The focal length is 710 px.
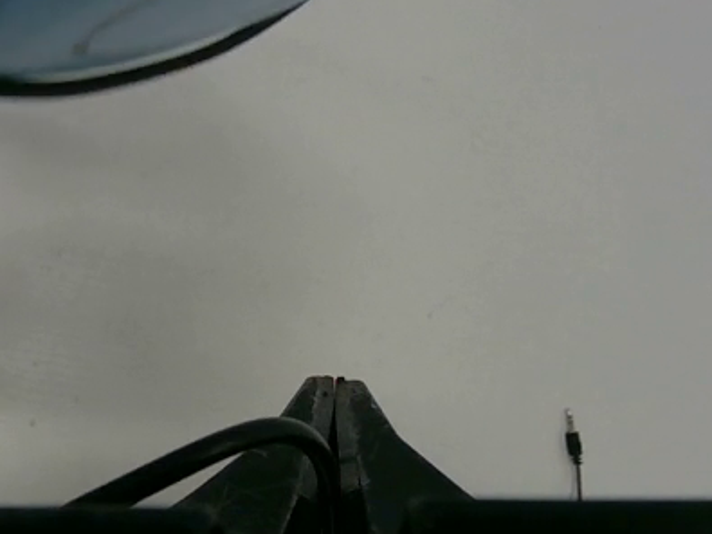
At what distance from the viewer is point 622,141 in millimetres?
518

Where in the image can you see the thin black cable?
(204, 444)

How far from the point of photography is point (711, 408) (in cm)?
53.0

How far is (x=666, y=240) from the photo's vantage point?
1.734ft

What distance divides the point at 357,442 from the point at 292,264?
269 millimetres

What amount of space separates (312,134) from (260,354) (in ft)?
0.400

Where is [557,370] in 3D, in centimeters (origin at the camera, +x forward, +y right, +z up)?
(45.4, 12.8, -6.6)

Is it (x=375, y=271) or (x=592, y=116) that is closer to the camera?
(x=375, y=271)

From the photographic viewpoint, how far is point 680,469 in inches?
19.79

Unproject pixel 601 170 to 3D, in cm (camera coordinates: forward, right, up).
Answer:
(50.1, 17.0, 6.7)

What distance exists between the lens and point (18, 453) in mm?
288

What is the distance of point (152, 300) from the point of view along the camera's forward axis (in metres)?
0.327

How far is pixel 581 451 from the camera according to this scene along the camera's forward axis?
1.476 feet

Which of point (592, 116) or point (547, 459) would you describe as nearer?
point (547, 459)

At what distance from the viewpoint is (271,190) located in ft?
1.206

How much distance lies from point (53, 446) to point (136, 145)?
0.142 m

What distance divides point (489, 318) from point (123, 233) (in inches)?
8.66

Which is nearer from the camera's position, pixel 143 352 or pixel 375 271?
pixel 143 352
